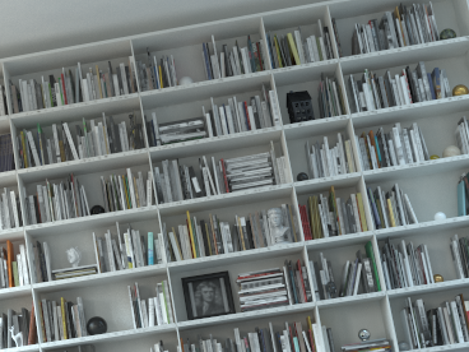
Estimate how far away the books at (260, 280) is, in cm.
701.1
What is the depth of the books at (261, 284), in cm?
700.6
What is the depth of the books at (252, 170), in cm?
716.5
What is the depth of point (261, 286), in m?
7.00
